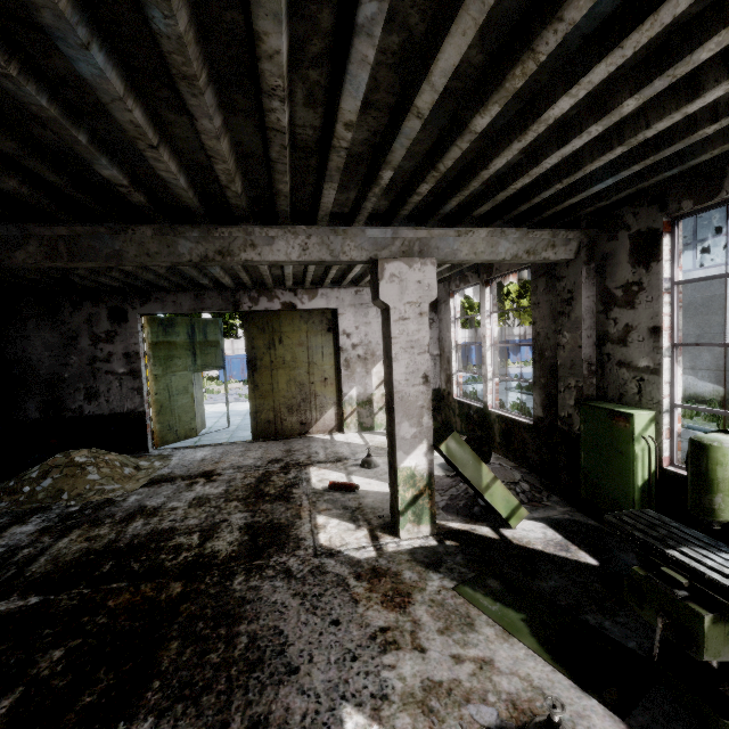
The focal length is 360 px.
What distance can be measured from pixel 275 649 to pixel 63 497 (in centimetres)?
644

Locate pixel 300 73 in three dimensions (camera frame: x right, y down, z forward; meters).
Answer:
(-0.44, -1.98, 2.48)

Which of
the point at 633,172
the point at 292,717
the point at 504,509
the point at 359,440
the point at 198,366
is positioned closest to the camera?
the point at 292,717

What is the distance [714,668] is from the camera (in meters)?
2.77

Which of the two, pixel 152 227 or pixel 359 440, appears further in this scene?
pixel 359 440

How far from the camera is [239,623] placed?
148 inches

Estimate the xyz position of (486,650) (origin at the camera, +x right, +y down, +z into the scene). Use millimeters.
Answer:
(1103, 2580, 3283)

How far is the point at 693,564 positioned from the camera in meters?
2.65

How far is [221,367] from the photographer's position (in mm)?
12648

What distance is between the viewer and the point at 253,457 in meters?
9.37

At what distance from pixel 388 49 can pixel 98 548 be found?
22.7ft

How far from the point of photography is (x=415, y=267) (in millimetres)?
5016

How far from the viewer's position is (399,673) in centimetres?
310

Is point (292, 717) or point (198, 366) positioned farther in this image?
point (198, 366)

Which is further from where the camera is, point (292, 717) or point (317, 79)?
point (292, 717)

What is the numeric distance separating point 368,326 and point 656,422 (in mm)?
7733

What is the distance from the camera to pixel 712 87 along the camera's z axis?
2.59 m

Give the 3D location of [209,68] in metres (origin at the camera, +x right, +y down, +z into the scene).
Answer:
(-1.01, -1.92, 2.37)

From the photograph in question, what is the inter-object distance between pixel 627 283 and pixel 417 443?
3678 mm

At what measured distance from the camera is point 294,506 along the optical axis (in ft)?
21.0

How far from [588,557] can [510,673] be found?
7.17ft

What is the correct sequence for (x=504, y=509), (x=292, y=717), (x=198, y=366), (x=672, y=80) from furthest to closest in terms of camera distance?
1. (x=198, y=366)
2. (x=504, y=509)
3. (x=292, y=717)
4. (x=672, y=80)

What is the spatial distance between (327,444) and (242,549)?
5121 millimetres
